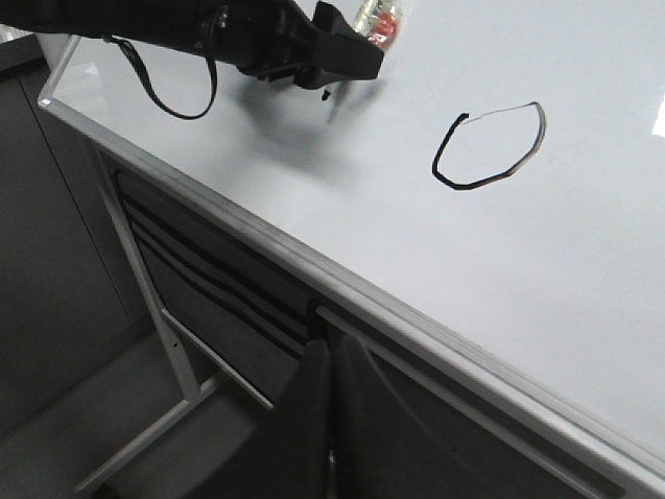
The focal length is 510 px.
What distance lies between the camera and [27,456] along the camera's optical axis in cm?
121.0

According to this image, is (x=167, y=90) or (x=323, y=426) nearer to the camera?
(x=323, y=426)

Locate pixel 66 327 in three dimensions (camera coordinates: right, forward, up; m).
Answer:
(-0.602, 1.177, -0.176)

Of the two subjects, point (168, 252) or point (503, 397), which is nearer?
point (503, 397)

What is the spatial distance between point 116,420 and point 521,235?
1.202 m

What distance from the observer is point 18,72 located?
84.3cm

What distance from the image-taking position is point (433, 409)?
17.86 inches

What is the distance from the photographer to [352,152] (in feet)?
1.321

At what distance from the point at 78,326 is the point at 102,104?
30.49 inches

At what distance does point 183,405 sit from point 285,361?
2.141 feet

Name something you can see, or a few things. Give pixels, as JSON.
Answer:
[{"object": "black cable", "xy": [452, 184]}]

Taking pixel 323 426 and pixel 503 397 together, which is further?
pixel 503 397

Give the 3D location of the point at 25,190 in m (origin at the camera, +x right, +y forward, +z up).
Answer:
(-0.561, 0.947, 0.108)

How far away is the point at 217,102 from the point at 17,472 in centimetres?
112.9

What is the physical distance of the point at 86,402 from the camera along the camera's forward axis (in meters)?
1.291

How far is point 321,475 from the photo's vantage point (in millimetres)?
67

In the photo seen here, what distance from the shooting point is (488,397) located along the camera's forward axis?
1.053 ft

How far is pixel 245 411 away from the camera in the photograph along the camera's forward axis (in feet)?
4.164
